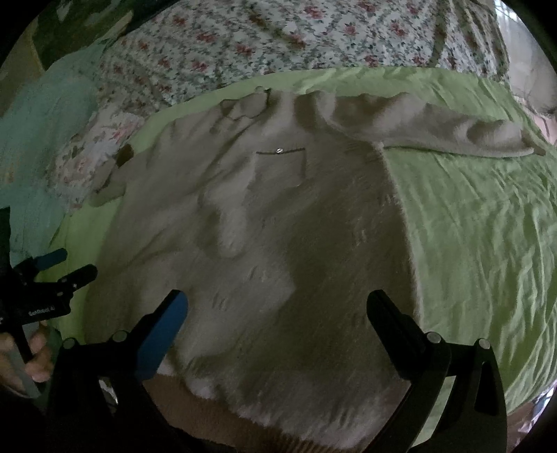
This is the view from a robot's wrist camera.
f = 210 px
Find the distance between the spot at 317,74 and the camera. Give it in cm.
approximately 44.8 cm
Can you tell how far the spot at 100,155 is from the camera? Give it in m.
approximately 0.478 m
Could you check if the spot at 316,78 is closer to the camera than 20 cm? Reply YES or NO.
NO
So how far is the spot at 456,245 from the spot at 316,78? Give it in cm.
approximately 50.9 cm
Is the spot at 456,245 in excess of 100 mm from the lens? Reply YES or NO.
YES
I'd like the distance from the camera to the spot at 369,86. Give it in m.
approximately 0.448 m
